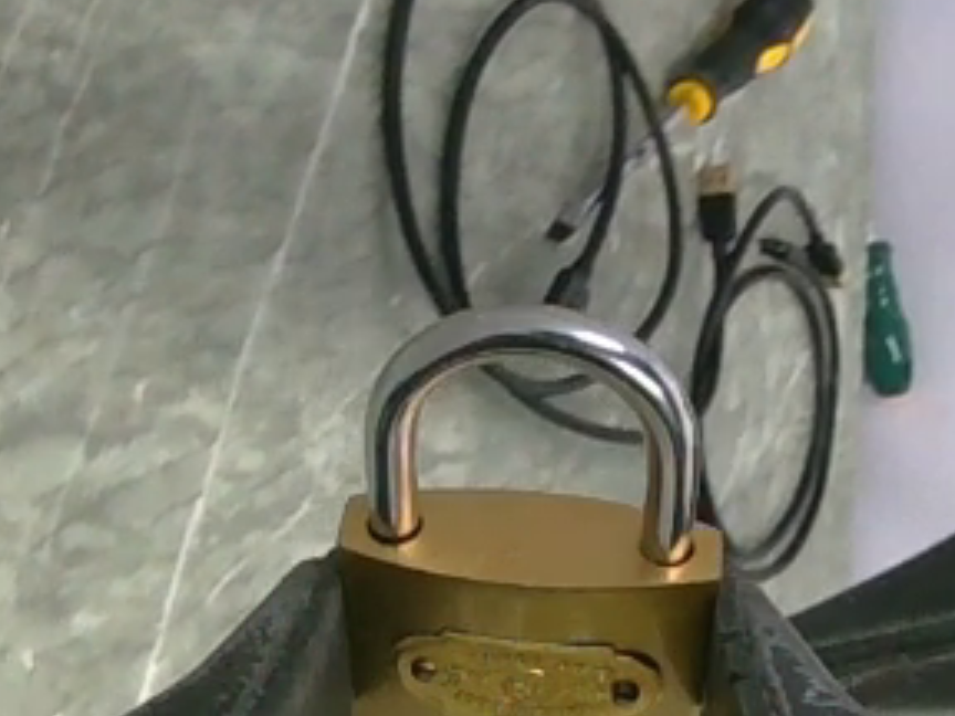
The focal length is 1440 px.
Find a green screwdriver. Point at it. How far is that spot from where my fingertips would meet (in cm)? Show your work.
Where the fingertips would meet: pixel (547, 601), depth ~ 14.9 cm
Green screwdriver: pixel (887, 333), depth ~ 78.5 cm
Ahead = object depth - fingertip depth = 78.5 - 14.9 = 63.6 cm
Right of the fingertips ~ 16.0 cm
Down from the fingertips ~ -7.2 cm
Straight-line distance = sqrt(ahead**2 + right**2 + down**2) = sqrt(63.6**2 + 16.0**2 + (-7.2)**2) = 66.0 cm
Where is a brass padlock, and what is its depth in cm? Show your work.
Position in the image: (525, 591)
Edges: (339, 546), (721, 546)
Apparent span = 721 - 339 = 382 px
Real span ~ 3.6 cm
Depth = focal length * real span / apparent span = 1440 * 3.6 / 382 = 13.6 cm
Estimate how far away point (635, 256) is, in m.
0.538
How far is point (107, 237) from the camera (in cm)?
33.7
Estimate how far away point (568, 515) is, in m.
0.140
